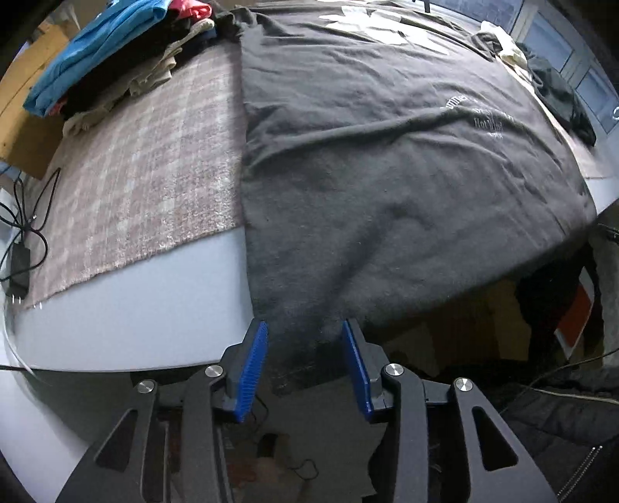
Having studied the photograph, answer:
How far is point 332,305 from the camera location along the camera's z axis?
0.463 feet

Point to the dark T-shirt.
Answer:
(387, 155)

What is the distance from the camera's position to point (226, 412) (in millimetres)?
59
